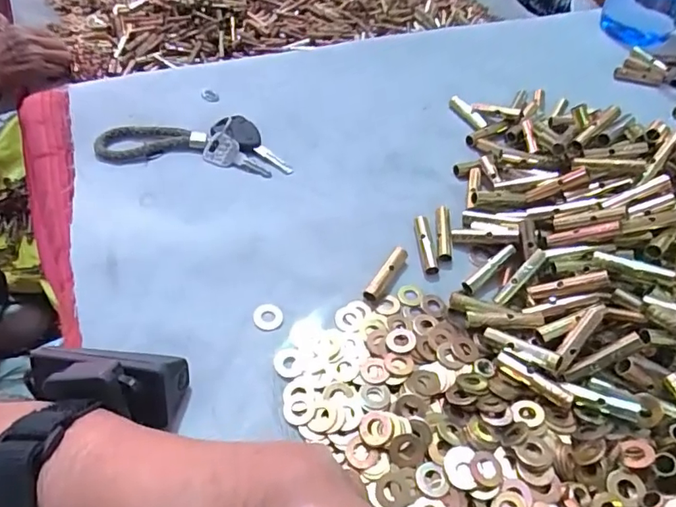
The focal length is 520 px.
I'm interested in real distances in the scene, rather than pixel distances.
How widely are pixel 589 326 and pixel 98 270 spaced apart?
0.278 m

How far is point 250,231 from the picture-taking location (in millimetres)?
340

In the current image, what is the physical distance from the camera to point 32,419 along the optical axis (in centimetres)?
21.0

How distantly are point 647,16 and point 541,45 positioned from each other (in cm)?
12.9

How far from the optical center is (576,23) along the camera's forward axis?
1.868 ft

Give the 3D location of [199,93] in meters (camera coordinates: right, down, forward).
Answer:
(-0.114, -0.131, 0.428)

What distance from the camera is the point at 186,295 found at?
301 mm

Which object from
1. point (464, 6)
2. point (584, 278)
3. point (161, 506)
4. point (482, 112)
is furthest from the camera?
point (464, 6)

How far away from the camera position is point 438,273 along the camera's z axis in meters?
0.339

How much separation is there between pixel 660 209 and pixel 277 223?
0.801 ft

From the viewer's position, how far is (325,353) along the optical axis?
0.294 m

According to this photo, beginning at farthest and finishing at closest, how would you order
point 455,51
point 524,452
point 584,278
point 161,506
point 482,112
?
point 455,51
point 482,112
point 584,278
point 524,452
point 161,506

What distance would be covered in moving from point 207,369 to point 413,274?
140 mm

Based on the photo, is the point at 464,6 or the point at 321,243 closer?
the point at 321,243

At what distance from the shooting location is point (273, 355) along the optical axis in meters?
0.293

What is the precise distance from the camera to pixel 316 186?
37.6 centimetres

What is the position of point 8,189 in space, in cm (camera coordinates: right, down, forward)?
(-66.6, -13.0, 105.4)

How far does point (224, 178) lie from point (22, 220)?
0.842 m

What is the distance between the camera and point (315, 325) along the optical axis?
0.306 metres

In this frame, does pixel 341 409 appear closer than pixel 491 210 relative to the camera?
Yes

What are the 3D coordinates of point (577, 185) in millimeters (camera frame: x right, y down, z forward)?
(161, -46, 351)

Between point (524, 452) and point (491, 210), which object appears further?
point (491, 210)

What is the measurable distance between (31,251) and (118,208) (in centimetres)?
80.3
